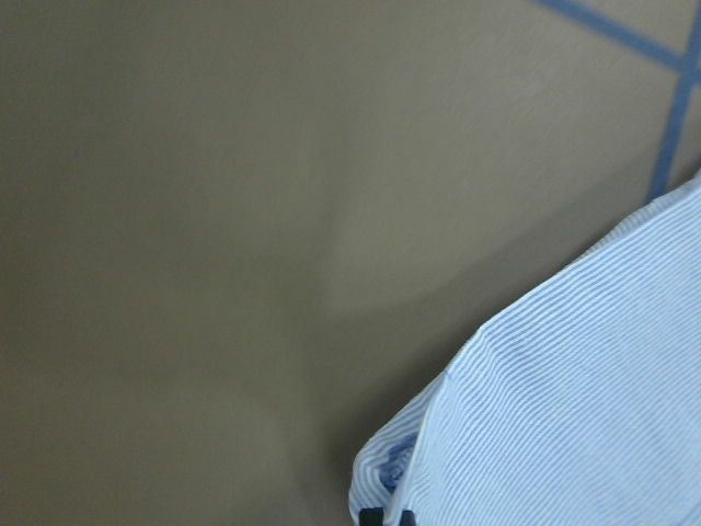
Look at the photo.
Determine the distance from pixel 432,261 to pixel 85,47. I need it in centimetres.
17.0 centimeters
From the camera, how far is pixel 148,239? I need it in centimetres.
20.8 centimeters
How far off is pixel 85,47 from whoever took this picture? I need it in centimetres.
20.7 centimeters
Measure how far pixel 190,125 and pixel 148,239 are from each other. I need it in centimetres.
5.1 centimeters
